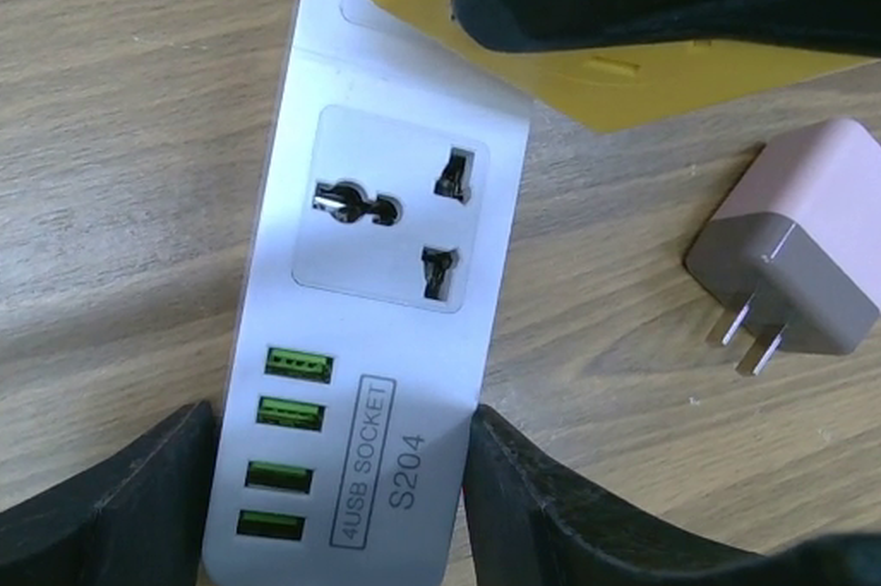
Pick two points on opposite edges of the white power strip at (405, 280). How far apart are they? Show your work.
Real size ~ 4.8 cm
Edges: (252, 252), (496, 297)
Apparent size = sqrt((496 - 252)**2 + (297 - 252)**2) = 248 px
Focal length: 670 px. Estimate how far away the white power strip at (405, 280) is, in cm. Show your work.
Depth = focal length * real size / apparent size = 670 * 4.8 / 248 = 13.0 cm
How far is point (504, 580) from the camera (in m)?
0.10
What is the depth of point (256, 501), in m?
0.13
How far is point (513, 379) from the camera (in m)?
0.17
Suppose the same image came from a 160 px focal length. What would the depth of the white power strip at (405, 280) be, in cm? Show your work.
Depth = focal length * real size / apparent size = 160 * 4.8 / 248 = 3.1 cm
